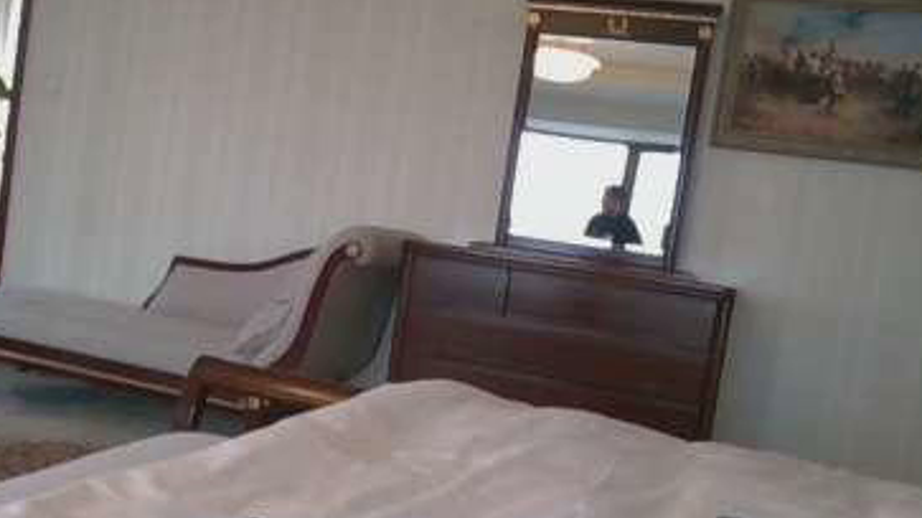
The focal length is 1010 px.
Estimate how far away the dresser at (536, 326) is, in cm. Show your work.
Actual size ≈ 109.0 cm
Opposite edges: (401, 299), (723, 363)
Size in pixels = √((723 − 401)² + (363 − 299)²) = 328 px
Distance from the camera = focal length × actual size / size in pixels = 1010 × 109.0 / 328 = 335.6 cm
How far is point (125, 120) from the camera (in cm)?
423.6
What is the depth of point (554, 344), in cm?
331.9
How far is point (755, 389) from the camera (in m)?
3.58
